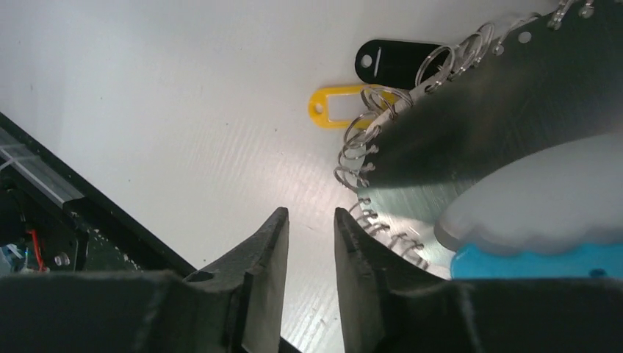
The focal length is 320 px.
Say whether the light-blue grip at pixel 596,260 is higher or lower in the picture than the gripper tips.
lower

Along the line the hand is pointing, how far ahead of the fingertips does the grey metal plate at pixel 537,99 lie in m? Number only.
0.028

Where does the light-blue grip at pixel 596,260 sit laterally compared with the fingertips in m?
right 0.125

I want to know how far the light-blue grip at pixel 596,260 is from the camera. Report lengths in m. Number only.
0.137

